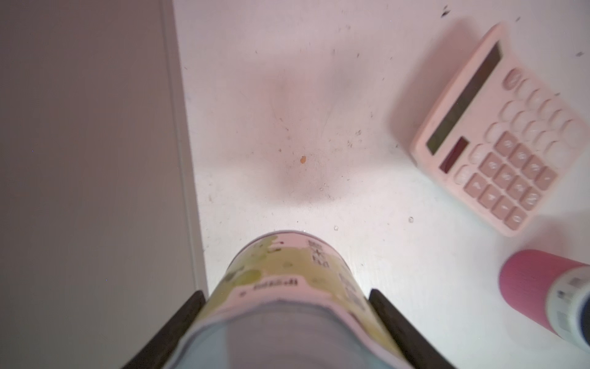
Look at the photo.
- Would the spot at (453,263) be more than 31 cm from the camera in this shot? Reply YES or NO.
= NO
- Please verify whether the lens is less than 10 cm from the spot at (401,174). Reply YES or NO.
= NO
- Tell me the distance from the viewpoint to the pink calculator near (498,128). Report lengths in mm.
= 185
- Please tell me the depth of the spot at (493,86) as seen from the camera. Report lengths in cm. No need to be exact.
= 18
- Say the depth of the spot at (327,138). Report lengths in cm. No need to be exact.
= 22
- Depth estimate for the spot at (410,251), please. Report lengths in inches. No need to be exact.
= 9
